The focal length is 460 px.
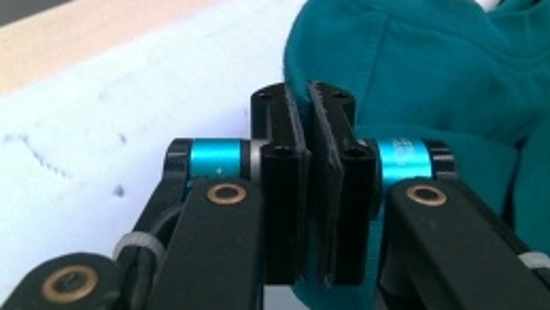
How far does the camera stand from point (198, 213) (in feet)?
0.222

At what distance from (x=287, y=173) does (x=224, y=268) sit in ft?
0.098

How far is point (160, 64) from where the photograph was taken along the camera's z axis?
28.1cm

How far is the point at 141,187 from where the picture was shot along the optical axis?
23.1 cm

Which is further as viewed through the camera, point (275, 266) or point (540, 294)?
point (275, 266)

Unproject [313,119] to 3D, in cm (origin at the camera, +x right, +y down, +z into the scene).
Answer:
(0.8, -0.8, 9.9)

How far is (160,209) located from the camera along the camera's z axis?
7.9cm

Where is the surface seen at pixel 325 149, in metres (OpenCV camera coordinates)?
(0.009, -0.001, 0.086)

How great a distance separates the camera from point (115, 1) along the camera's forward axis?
0.335m

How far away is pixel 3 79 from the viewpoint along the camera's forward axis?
0.271 metres

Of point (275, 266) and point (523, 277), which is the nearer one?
point (523, 277)

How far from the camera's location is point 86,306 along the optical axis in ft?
0.179

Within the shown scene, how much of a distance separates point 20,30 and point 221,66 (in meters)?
0.146

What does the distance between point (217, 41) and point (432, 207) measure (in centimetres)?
25.1

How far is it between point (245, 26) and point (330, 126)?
0.240 metres

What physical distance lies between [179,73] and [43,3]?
46.02 inches

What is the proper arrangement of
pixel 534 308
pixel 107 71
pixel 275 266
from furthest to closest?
pixel 107 71
pixel 275 266
pixel 534 308

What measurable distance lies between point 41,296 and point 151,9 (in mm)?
307

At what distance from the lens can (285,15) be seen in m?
0.324

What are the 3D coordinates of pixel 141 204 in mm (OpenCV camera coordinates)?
(-66, 24, 226)

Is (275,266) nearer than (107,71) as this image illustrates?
Yes

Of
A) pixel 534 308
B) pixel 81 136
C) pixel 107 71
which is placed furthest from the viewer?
pixel 107 71

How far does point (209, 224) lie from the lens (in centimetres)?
6.6
